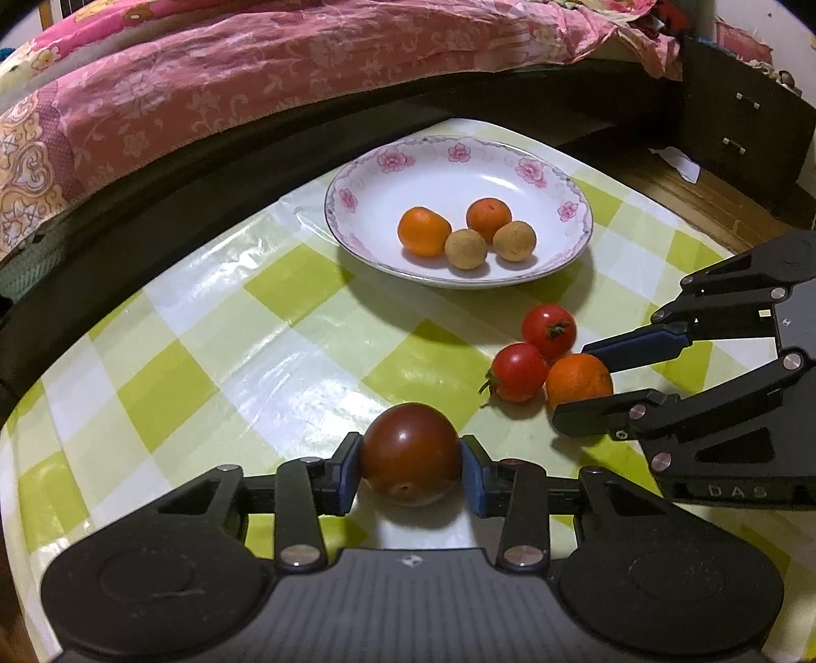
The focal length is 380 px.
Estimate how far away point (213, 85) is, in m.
0.20
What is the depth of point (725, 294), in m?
0.11
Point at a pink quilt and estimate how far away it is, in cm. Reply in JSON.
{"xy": [194, 70], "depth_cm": 18.6}
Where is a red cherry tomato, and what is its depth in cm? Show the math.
Pixel: (519, 369)
Edges: (508, 394), (530, 345)
Size in the image = sqrt((530 - 508)**2 + (394 - 345)**2) = 54 px
True size ~ 2.6 cm
Distance = focal length * true size / size in the image = 380 * 2.6 / 54 = 18.3 cm
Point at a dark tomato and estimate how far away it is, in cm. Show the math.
Pixel: (409, 454)
Edges: (375, 491), (447, 419)
Size in the image = sqrt((447 - 375)**2 + (491 - 419)**2) = 102 px
True size ~ 3.8 cm
Distance = focal length * true size / size in the image = 380 * 3.8 / 102 = 14.2 cm
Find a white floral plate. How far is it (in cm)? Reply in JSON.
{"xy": [440, 173], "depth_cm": 28.9}
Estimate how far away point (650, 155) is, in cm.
95.5
